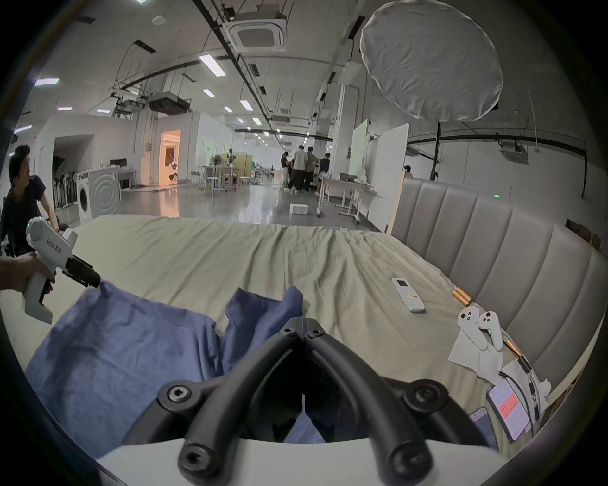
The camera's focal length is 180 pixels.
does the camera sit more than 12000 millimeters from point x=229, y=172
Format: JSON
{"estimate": false}
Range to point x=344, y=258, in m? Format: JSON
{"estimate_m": 0.620}
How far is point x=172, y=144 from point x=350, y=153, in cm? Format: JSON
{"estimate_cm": 681.5}
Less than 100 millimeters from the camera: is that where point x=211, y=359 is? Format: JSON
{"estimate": false}
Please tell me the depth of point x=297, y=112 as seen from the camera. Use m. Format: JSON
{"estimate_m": 6.375}
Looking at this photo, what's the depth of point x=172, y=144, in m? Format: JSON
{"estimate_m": 5.149}
